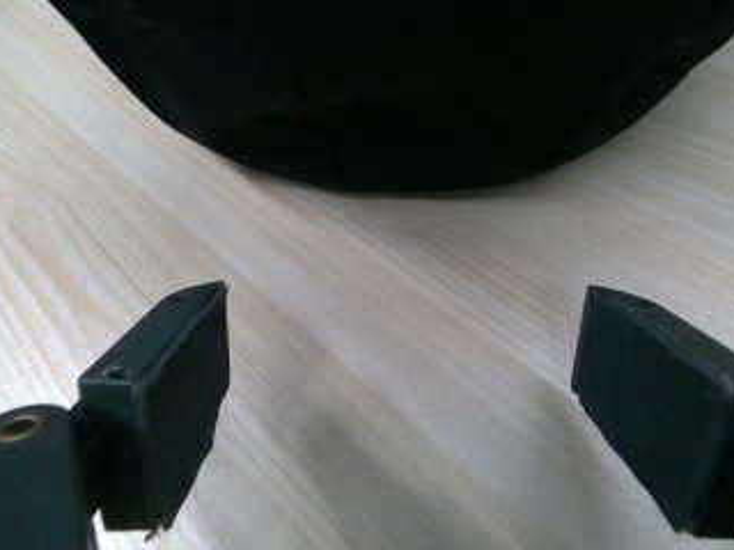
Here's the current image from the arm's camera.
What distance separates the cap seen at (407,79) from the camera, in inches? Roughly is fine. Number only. 4
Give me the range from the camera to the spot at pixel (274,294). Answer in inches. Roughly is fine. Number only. 5
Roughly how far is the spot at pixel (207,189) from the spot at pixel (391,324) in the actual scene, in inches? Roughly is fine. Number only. 3
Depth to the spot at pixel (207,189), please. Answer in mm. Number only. 163
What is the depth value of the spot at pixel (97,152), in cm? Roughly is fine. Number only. 18
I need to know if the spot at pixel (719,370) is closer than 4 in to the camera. yes
